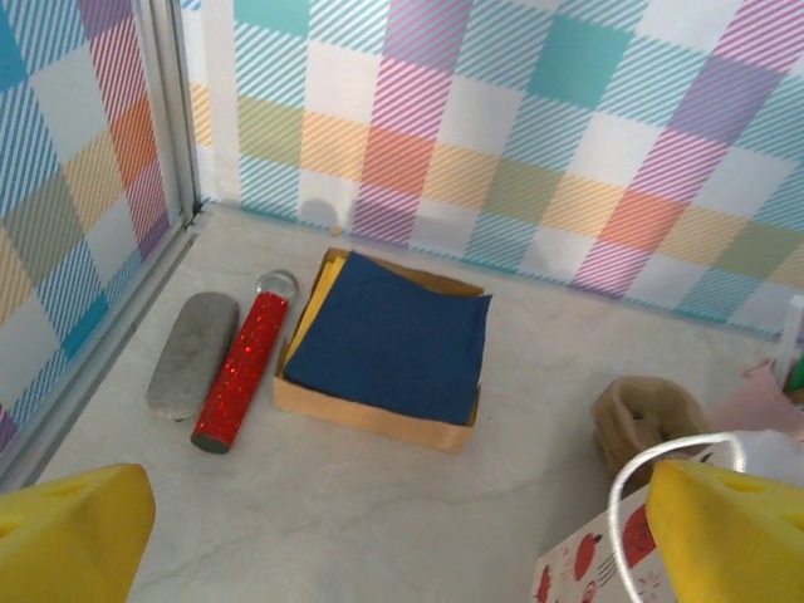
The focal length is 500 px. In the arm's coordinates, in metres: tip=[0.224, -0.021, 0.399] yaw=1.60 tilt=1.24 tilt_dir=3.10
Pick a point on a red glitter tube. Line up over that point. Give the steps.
Red glitter tube: pixel (240, 369)
Going straight down, the gripper lands: below the picture
Gap right in the picture ≈ -0.092 m
Gap up in the picture ≈ 0.267 m
Picture right, in the arm's axes = (cos(yaw), sin(yaw)) = (cos(1.60), sin(1.60)) = (-0.029, 1.000)
Picture up, in the arm's axes = (-sin(yaw), cos(yaw)) = (-1.000, -0.029)
Move = gap right * picture right + gap up * picture up = -0.092 * (-0.029, 1.000) + 0.267 * (-1.000, -0.029) = (-0.264, -0.100) m
Target = tip + move = (0.224, -0.021) + (-0.264, -0.100) = (-0.040, -0.121) m
Length of the move = sqrt((-0.264)^2 + (-0.100)^2) = 0.282 m
Lined up already (within 0.02 m)? 0.282 >= 0.02, so no
